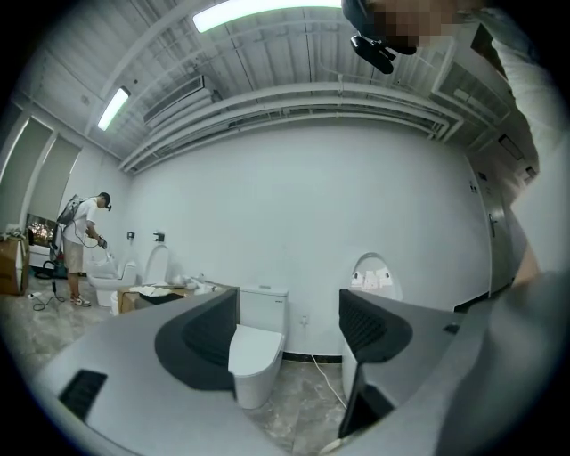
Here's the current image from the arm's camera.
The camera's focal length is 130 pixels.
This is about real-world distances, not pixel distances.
Query: Any idea how far the spot at [240, 146] is from the spot at [164, 242]?
Result: 1.59 meters
Query: Find the distance between the spot at [164, 242] and the camera.
Result: 1.40 meters
Query: If I'm looking through this camera, how far away is the spot at [313, 166]?
Result: 1.24 meters
Query: Estimate the camera's range to the spot at [331, 261].
Result: 1.03 meters
Query: Give the depth of the spot at [240, 146] relative to the camera.
Result: 1.48 meters
Query: So how far away from us is the spot at [299, 345] in this picture?
Result: 0.92 meters
Query: How far back from the lens is the spot at [290, 248]?
Result: 1.11 meters
Query: How far is the spot at [290, 248] away from the spot at [313, 166]?
Result: 0.83 meters
